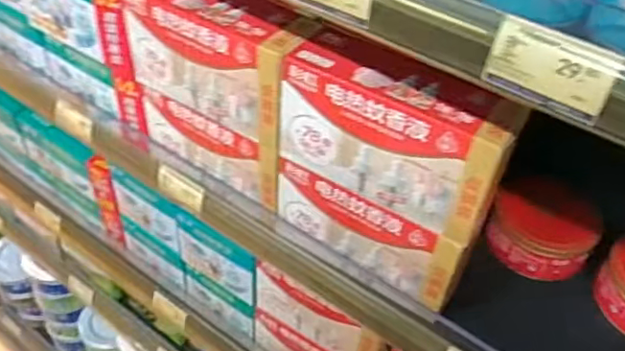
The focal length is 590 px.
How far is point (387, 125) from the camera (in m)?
0.448
